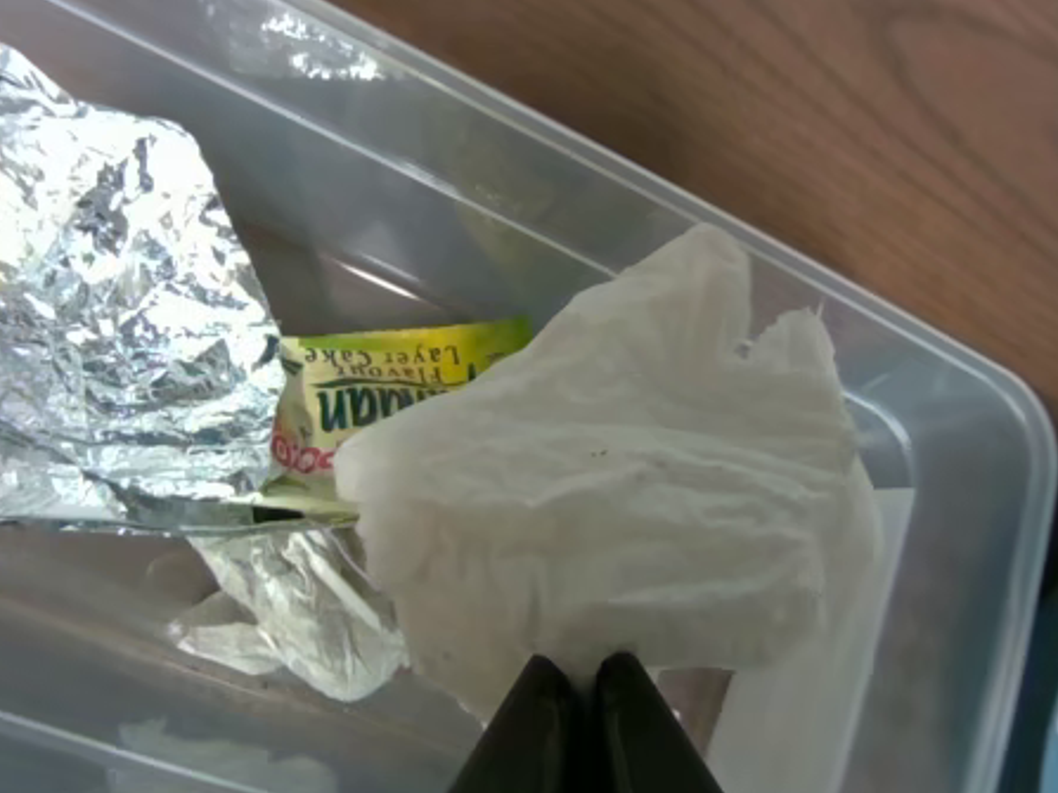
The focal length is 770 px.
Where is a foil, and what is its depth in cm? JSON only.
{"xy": [93, 327], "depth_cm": 15.7}
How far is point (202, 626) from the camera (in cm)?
18.1
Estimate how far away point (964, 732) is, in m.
0.149
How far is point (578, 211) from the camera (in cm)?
15.6
